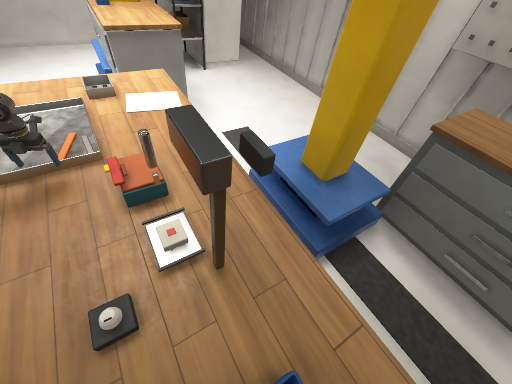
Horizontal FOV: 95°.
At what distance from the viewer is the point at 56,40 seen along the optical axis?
3.927 m

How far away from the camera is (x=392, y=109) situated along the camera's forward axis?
2.875 metres

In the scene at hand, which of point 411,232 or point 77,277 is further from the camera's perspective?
point 411,232

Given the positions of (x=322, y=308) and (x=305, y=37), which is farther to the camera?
(x=305, y=37)

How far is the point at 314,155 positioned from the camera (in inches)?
66.41

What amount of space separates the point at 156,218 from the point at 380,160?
266.4 centimetres

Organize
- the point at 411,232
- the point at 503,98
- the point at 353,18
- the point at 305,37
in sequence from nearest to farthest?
1. the point at 353,18
2. the point at 411,232
3. the point at 503,98
4. the point at 305,37

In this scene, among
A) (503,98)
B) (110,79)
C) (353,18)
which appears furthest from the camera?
(503,98)

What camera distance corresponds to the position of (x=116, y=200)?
2.889 ft

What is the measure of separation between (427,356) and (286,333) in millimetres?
1344

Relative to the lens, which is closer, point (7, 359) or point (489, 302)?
point (7, 359)

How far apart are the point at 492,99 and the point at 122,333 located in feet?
10.275

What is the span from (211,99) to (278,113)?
96.0 cm

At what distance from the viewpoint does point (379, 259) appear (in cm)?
182.4

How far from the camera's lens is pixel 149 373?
0.553 meters

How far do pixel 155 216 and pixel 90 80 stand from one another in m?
1.145

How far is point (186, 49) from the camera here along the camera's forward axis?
173.70 inches

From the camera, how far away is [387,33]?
3.405ft

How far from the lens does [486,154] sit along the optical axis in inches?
53.34

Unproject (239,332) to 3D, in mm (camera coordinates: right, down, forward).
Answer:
(-45, 380, 631)

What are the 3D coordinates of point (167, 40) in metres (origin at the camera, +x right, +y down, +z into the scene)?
(-0.818, -1.401, 2.159)

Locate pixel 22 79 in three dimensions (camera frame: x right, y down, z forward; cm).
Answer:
(-307.9, -148.3, 307.9)

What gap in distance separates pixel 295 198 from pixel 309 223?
25.9 cm
